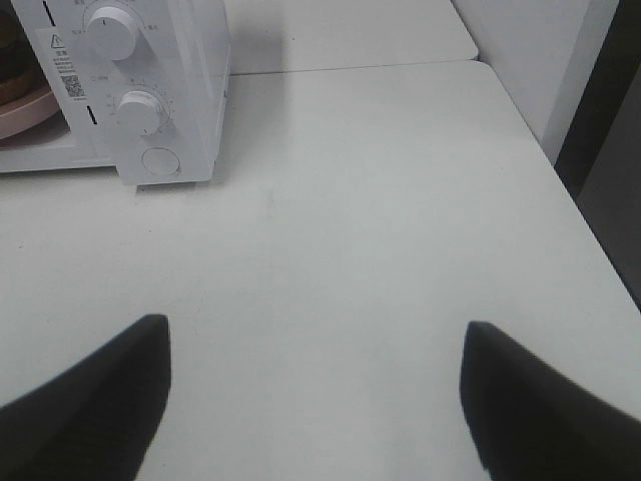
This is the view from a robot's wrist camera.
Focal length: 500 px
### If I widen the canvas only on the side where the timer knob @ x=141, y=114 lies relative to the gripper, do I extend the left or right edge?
left

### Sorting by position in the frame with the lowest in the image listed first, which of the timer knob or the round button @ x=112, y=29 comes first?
the timer knob

